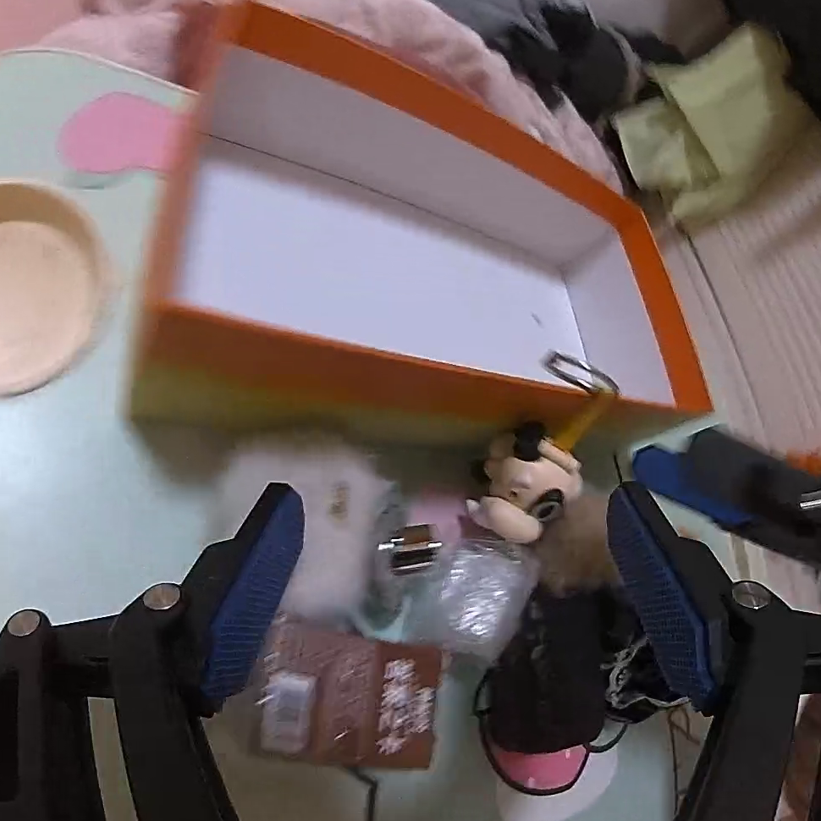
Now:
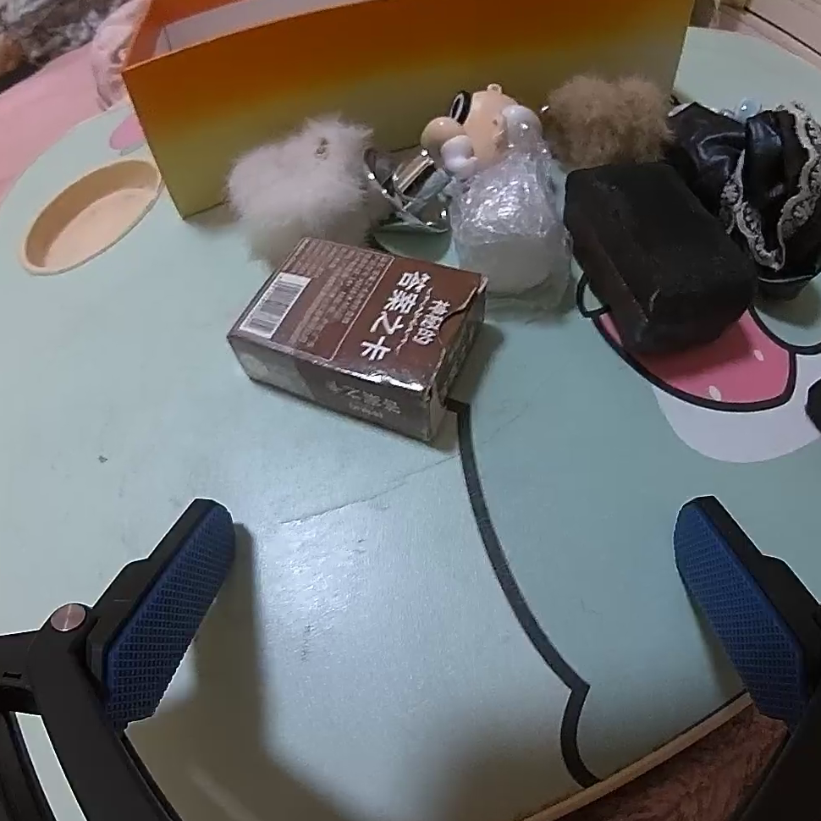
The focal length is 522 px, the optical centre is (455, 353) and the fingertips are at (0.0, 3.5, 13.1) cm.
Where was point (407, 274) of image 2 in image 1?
[390, 663]
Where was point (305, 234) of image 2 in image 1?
[293, 621]
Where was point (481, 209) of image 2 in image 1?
[461, 616]
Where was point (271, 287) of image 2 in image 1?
[277, 692]
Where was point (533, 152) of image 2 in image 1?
[525, 560]
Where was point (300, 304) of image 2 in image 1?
[312, 710]
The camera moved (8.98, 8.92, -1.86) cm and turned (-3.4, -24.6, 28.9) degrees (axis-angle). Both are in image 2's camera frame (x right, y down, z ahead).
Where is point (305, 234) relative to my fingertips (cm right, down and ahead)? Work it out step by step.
Same point in image 1: (293, 621)
Lens distortion: noticeable, but triangulation still works here
Without the rotation = (293, 621) rotated by (3.4, 24.6, -28.9) degrees = (654, 576)
Disparity in x = 654 − 305 = 349 px
Pixels from centre = 654 − 455 = 199 px
Depth = (focal length × move right − pixels from centre × move ahead) ÷ disparity = (522 × 8.98 − 199 × (-1.86)) ÷ 349 = (4687.56 − (-370.14)) ÷ 349 = 5057.7 ÷ 349 = 14.5 cm
Right of the camera ≈ -4.4 cm
Down from the camera ≈ -3.5 cm
Offset = (right, down, depth) − fingertips = (-4.4, -3.5, 14.5) − (0.0, 3.5, 13.1) = (-4.4, -7.0, 1.4) cm
If I closed now, would that point be between the fingertips? no
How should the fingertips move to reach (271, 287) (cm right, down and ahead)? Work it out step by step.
Same point in image 1: (277, 692)
Lens distortion: noticeable, but triangulation still works here
Without the rotation = (277, 692) rotated by (3.4, 24.6, -28.9) degrees = (674, 642)
Disparity in x = 674 − 271 = 403 px
Pixels from centre = 674 − 455 = 219 px
Depth = (focal length × move right − pixels from centre × move ahead) ÷ disparity = (522 × 8.98 − 219 × (-1.86)) ÷ 403 = (4687.56 − (-407.34)) ÷ 403 = 5094.9 ÷ 403 = 12.6 cm
Right of the camera ≈ -4.7 cm
Down from the camera ≈ -1.7 cm
Offset = (right, down, depth) − fingertips = (-4.7, -1.7, 12.6) − (0.0, 3.5, 13.1) = (-4.7, -5.2, -0.5) cm
If I closed now, would that point be between the fingertips? no
